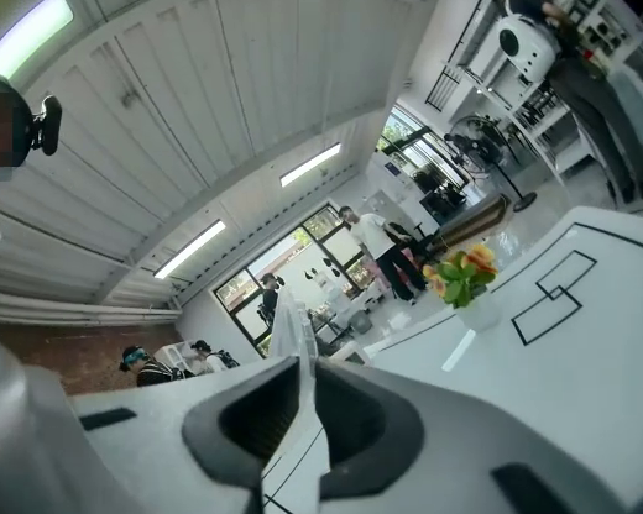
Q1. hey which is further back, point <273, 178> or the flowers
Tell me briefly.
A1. Looks like point <273, 178>.

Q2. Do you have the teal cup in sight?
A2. no

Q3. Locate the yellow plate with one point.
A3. This photo doesn't show any yellow plate.

